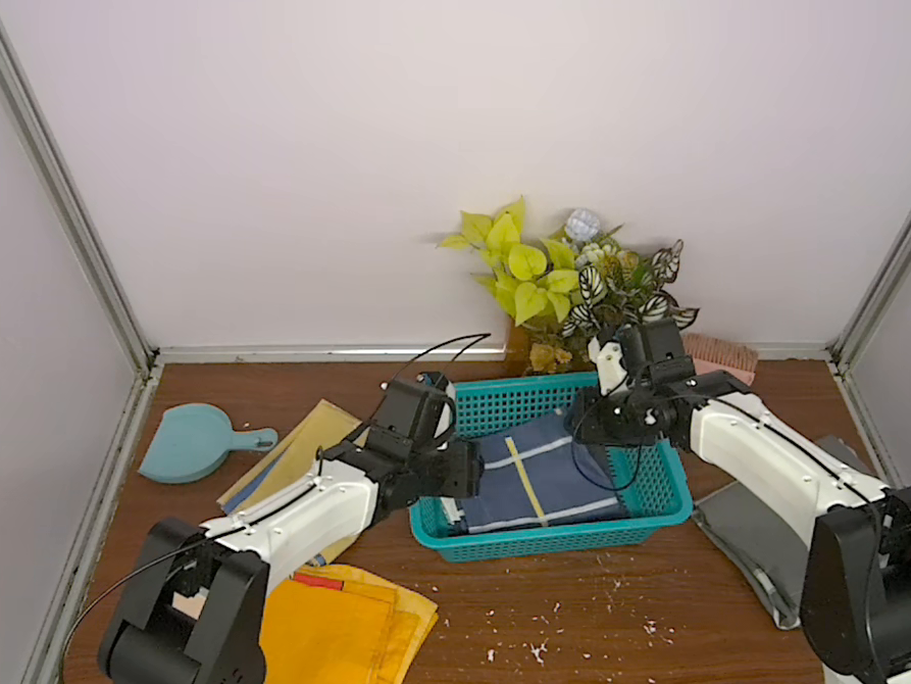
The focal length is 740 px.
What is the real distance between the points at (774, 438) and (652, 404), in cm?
13.2
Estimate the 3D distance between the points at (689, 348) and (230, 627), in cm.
95.8
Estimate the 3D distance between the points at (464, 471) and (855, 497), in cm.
41.6
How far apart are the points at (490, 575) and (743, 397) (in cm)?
42.6
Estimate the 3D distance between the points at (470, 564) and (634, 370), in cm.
35.3
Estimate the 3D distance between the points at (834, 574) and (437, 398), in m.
0.399
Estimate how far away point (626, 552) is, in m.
0.996
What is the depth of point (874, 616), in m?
0.528
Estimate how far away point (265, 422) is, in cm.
114.2
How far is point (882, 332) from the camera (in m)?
1.186
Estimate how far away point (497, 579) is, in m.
0.976
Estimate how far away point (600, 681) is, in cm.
88.7
